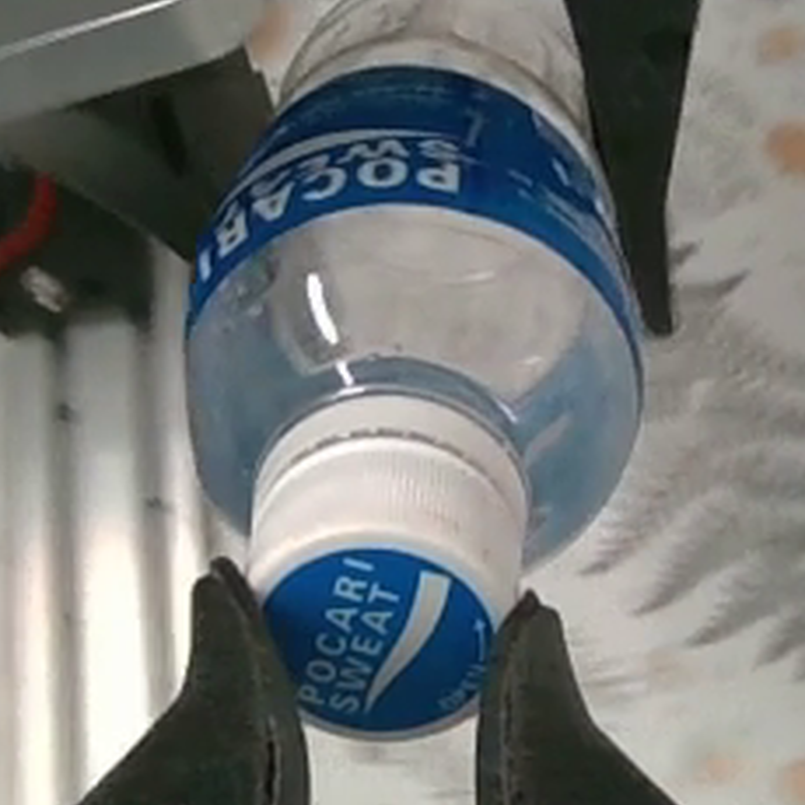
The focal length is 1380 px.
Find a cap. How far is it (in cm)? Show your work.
Position in the image: (393, 502)
Opposite edges: (248, 549), (516, 583)
Size in the image = √((516 - 248)² + (583 - 549)²) = 270 px
Actual size ≈ 2.7 cm
Distance = focal length · actual size / size in the image = 1380 · 2.7 / 270 = 13.8 cm
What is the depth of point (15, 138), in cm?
19.6
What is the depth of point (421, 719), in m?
0.104
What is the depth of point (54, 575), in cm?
44.0
